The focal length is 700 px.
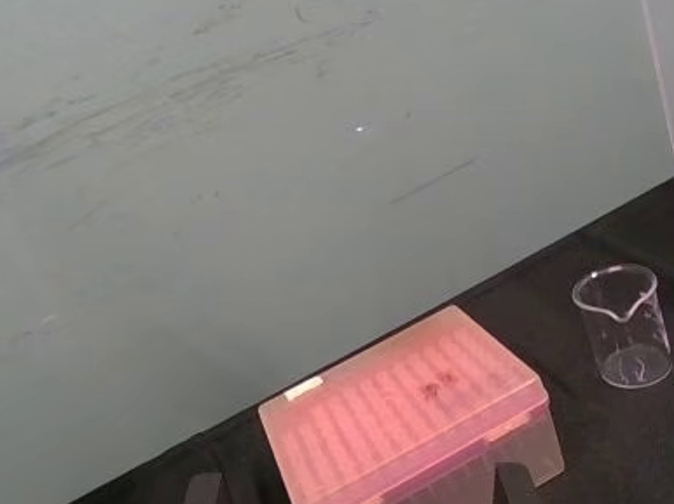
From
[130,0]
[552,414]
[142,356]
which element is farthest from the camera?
[142,356]

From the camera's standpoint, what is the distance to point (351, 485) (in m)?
0.283

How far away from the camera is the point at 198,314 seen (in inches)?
26.55

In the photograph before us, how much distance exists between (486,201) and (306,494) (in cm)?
49.6

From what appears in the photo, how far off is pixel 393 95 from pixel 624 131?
0.280m

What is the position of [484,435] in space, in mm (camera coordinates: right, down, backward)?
(60, 74, -284)

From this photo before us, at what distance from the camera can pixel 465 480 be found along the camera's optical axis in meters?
0.290

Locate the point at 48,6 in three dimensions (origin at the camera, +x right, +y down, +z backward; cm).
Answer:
(-23.2, -19.8, -54.8)

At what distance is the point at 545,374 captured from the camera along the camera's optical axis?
0.371m

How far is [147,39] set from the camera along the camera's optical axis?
57.9 centimetres

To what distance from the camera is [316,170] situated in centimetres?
66.2

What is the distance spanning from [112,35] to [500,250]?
0.444 metres

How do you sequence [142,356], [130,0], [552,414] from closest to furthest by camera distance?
1. [552,414]
2. [130,0]
3. [142,356]

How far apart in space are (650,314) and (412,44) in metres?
0.409

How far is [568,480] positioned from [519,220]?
18.74 inches

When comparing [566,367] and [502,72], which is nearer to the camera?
[566,367]

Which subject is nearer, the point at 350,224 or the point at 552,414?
the point at 552,414

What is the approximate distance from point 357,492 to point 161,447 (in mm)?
476

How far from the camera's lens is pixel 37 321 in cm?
62.9

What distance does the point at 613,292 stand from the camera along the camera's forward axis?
0.320m

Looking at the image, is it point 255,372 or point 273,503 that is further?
point 255,372

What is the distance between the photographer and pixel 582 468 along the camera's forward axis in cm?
30.5

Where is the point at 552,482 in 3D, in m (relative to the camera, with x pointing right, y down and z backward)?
(0.094, 0.100, -0.303)
